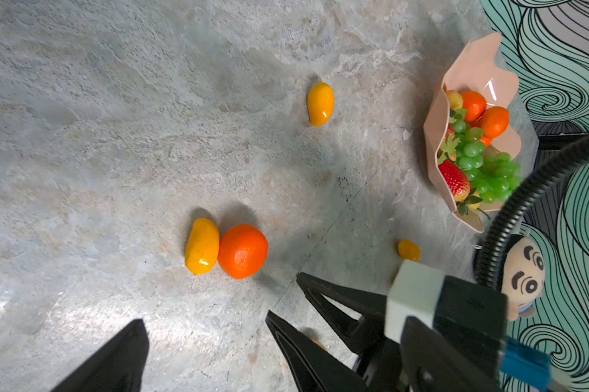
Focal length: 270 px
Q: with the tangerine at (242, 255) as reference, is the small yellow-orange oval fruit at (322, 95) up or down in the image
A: Up
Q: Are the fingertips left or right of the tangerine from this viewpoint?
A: Right
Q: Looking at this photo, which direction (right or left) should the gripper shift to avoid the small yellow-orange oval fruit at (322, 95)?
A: Left
